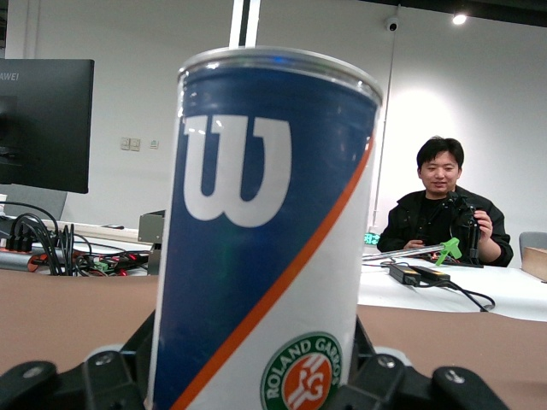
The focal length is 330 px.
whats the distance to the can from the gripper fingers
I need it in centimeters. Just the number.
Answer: 9.5
